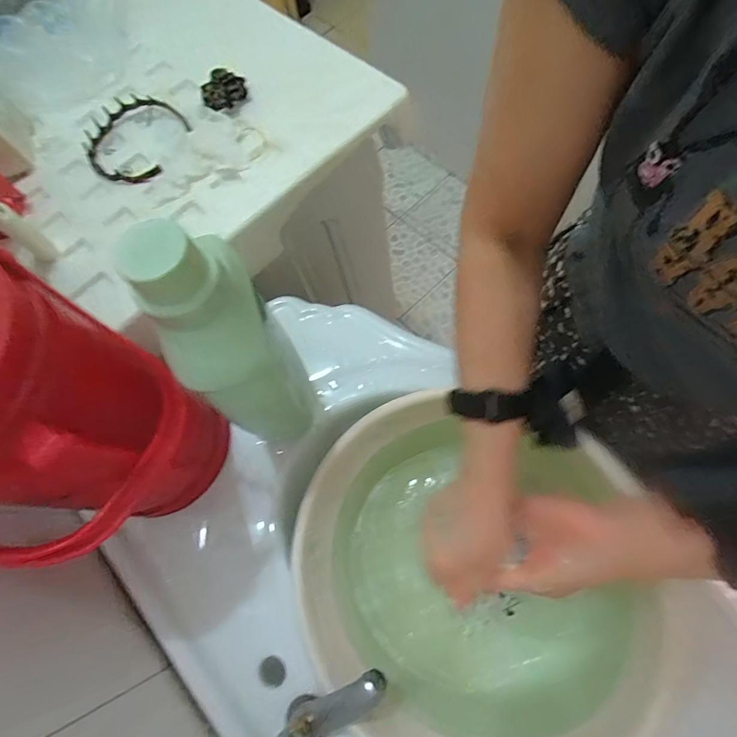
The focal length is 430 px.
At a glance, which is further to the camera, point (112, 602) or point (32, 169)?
point (32, 169)

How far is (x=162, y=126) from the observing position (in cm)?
64.5

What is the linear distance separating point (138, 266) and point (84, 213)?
483 millimetres

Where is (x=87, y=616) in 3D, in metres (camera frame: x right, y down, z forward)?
(-0.283, 0.250, 0.431)

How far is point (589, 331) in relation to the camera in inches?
15.22

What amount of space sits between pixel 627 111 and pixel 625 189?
0.039 m

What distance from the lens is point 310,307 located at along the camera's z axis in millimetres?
578

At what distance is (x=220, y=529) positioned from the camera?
0.483 metres

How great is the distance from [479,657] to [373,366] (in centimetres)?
33.9

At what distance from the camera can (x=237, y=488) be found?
496 millimetres

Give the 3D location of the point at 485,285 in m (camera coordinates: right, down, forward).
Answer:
(0.088, -0.063, 0.323)

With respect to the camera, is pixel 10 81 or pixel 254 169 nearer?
pixel 254 169

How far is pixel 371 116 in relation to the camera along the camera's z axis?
61.7 cm

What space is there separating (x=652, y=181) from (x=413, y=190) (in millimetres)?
1583

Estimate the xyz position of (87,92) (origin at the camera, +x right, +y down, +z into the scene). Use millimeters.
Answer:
(-460, -452, 700)

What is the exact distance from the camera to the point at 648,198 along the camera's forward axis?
21.3cm

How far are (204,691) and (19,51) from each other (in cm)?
96.3

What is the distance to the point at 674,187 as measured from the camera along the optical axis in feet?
0.651

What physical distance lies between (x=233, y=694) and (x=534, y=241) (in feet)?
1.608

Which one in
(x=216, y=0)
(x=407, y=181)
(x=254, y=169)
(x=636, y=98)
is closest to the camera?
(x=636, y=98)

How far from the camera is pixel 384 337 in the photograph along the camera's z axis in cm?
56.3

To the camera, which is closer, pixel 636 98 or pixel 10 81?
pixel 636 98

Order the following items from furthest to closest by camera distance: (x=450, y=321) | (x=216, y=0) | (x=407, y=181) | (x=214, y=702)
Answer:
(x=407, y=181)
(x=450, y=321)
(x=216, y=0)
(x=214, y=702)
